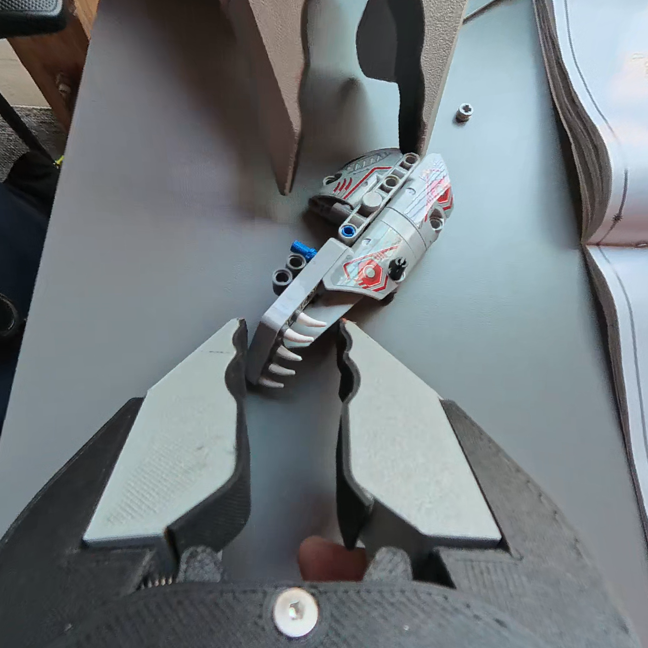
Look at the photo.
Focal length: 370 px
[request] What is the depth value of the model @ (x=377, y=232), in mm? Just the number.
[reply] 150
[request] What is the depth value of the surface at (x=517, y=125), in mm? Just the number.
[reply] 208
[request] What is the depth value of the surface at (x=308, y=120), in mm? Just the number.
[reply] 193
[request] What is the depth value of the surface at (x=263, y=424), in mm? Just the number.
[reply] 141
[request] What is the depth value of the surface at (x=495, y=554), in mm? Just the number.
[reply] 60
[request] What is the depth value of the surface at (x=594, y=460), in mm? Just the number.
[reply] 154
